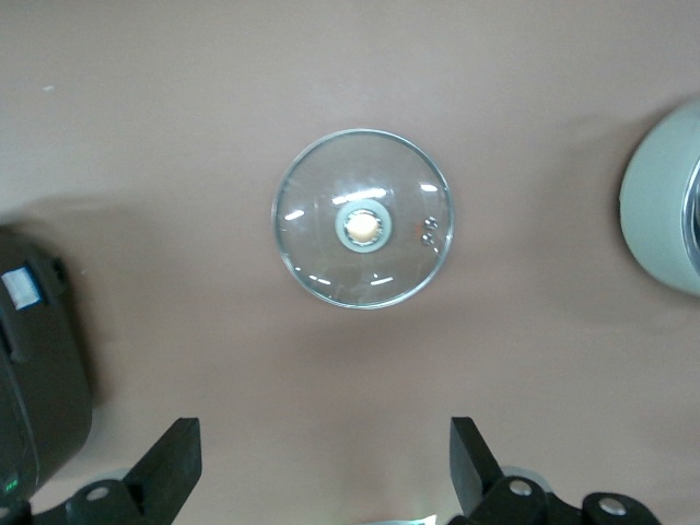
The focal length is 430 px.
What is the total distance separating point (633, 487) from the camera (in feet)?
2.095

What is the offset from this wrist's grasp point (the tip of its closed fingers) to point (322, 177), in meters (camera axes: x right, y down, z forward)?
(-0.031, -0.179, 0.391)

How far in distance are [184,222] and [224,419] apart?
0.985ft

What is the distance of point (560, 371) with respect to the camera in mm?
602

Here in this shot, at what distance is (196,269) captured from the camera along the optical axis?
0.589 m

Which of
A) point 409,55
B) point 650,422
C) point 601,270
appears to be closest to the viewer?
point 409,55

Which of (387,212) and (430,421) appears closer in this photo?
(387,212)

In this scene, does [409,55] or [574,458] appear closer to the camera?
[409,55]

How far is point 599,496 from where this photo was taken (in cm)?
10.0

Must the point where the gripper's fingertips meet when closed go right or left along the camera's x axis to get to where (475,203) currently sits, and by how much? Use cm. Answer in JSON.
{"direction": "right", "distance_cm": 17.0}

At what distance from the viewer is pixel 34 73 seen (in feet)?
1.771

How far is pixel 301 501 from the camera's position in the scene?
66.5cm

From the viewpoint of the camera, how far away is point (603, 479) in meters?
0.637

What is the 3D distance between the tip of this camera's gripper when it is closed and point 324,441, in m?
0.518

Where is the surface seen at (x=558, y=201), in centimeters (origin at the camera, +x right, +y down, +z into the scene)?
(26.8, -8.6, 55.1)

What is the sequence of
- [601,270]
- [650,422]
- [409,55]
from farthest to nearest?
[650,422], [601,270], [409,55]

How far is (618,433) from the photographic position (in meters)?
0.620

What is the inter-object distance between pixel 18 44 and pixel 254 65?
30.0 centimetres

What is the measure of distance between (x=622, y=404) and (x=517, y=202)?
0.337 m

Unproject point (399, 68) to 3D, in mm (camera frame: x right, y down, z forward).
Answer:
(57, -246, 522)

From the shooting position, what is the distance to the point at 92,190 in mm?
570

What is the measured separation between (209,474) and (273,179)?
468mm

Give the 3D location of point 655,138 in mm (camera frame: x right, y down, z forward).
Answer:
(349, -149, 485)

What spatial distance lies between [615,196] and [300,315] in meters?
0.448

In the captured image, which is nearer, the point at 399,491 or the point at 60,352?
the point at 60,352

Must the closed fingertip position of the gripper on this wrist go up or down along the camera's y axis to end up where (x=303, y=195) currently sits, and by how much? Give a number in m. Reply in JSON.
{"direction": "up", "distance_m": 0.157}

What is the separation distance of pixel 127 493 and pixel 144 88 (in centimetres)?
56.1
